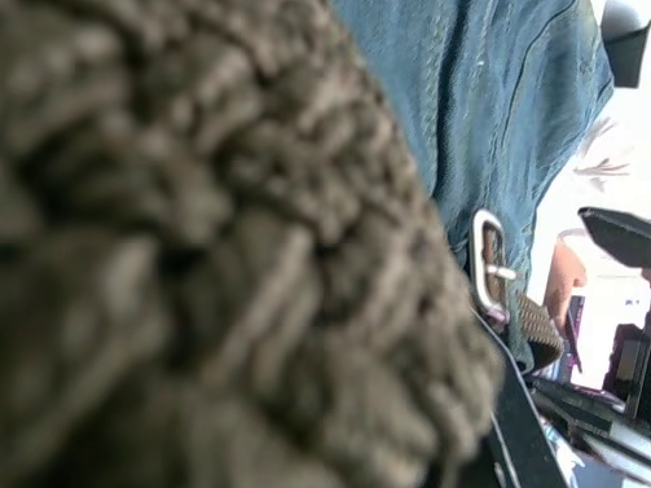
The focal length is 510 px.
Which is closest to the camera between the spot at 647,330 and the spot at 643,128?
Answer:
the spot at 647,330
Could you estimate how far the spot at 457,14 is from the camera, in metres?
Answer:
0.184 m
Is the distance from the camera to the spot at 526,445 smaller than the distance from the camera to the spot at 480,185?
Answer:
yep
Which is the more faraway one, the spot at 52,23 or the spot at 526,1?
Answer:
the spot at 526,1
